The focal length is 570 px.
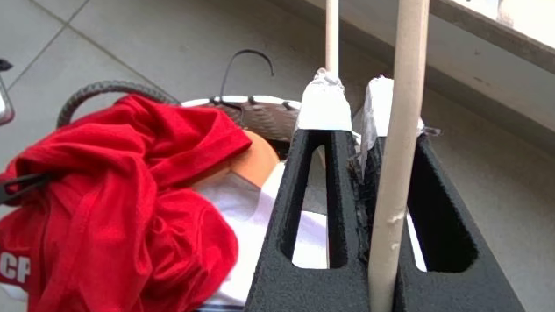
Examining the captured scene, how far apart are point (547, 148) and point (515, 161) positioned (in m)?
0.049

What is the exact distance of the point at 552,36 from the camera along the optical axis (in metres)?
0.580

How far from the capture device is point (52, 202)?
489 millimetres

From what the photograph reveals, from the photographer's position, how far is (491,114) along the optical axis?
84.0cm

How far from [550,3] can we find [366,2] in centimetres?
26.0

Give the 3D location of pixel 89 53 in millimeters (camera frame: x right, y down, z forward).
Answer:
(-361, -200, 1110)

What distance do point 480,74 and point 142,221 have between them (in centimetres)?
51.2

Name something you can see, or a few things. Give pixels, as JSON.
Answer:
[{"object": "hanger", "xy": [409, 19]}]

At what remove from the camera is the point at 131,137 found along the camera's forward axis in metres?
0.508

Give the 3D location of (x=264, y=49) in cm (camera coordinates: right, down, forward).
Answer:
(-2.1, -19.1, 100.5)

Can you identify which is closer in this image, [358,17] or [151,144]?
[151,144]

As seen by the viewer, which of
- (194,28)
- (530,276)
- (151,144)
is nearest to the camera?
(151,144)

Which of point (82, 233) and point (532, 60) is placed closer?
point (82, 233)

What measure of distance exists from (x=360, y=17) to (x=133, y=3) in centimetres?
50.1

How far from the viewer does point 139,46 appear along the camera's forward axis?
42.66 inches

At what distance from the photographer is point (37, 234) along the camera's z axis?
479mm

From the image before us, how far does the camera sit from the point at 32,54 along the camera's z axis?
1.148 m

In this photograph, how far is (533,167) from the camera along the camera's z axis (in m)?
0.820
